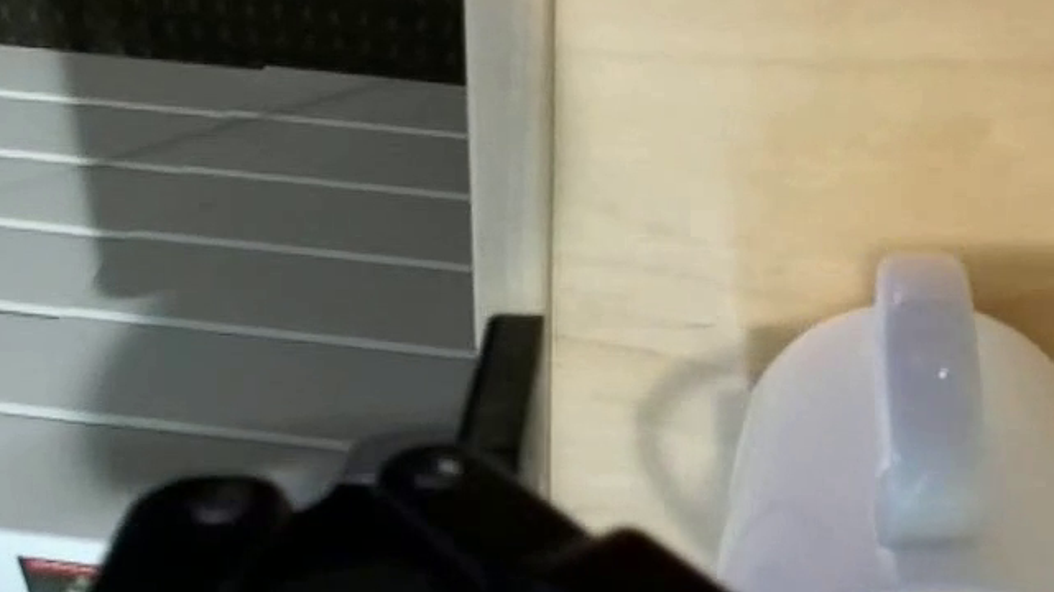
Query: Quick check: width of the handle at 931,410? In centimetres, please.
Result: 2.0
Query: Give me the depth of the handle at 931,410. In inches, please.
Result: 9.3
